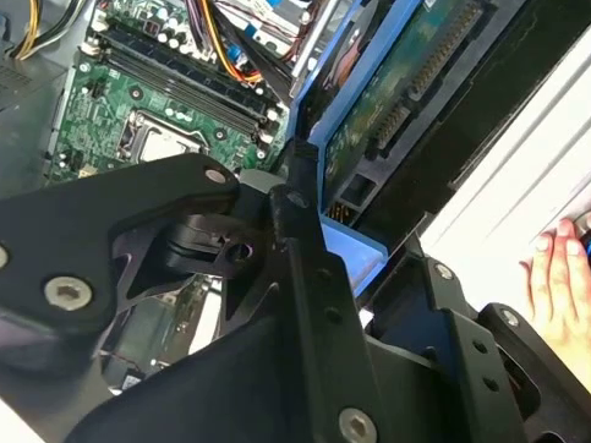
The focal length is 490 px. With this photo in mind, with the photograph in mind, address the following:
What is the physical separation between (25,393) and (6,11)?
41.9cm

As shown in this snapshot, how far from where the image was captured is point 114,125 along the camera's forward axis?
0.422m

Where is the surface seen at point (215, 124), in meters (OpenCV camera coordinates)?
(-0.068, -0.083, 0.414)

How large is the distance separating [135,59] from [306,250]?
34.3 centimetres

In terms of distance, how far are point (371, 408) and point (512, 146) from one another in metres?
0.411

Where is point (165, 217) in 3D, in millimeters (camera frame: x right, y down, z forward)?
(-25, -1, 96)

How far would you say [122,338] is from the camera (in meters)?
0.414

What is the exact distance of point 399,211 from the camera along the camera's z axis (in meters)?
0.130

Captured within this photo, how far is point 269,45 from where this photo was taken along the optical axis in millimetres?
335

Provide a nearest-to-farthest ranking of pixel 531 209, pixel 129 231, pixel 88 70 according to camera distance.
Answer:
1. pixel 129 231
2. pixel 88 70
3. pixel 531 209

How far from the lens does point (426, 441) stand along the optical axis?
3.01 inches

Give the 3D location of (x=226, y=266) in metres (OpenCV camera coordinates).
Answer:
(-0.016, 0.010, 0.112)

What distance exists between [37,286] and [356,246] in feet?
0.262

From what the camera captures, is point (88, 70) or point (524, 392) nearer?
point (524, 392)

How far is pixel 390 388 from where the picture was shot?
82mm

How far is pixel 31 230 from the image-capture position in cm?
7.4

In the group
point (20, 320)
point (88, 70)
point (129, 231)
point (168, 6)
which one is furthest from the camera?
point (88, 70)

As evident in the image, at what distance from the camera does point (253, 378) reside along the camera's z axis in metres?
0.074

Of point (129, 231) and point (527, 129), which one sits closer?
point (129, 231)

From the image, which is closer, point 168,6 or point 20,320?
point 20,320

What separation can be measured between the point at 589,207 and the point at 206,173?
17.92 inches

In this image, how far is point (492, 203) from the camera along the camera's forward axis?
458 millimetres
